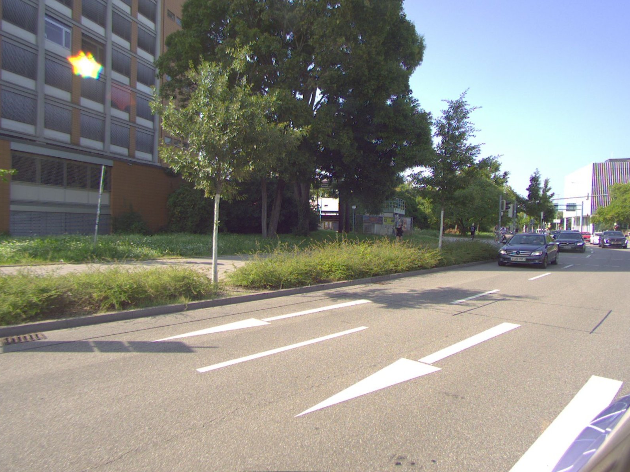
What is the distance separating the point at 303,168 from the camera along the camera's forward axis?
19.7 m

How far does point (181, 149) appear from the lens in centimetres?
851

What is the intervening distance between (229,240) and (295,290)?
10.9m

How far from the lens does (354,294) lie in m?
9.18

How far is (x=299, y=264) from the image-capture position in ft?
32.9

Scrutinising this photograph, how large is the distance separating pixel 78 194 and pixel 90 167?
1.82 metres

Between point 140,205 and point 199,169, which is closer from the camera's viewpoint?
point 199,169

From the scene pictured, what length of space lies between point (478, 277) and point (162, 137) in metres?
10.1

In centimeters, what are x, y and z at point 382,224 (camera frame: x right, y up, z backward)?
(582, 98, -3457)

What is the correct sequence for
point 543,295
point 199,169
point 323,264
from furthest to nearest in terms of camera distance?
point 323,264, point 543,295, point 199,169

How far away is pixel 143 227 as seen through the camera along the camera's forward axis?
23.3 metres

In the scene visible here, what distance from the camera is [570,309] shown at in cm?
778

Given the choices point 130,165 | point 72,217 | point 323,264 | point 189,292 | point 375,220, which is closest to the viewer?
point 189,292

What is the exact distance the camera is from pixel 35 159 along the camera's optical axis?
62.7 feet

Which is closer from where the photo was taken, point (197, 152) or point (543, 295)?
point (197, 152)

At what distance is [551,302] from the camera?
27.8ft

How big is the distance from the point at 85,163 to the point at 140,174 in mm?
3913

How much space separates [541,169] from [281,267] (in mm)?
29617

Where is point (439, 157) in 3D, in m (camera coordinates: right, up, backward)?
(5.13, 3.13, -16.59)

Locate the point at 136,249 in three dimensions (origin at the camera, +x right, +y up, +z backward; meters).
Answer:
(-6.30, -0.48, -13.39)

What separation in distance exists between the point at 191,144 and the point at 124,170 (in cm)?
1954

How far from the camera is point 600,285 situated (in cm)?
1126

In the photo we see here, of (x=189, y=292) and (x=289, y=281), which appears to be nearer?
(x=189, y=292)
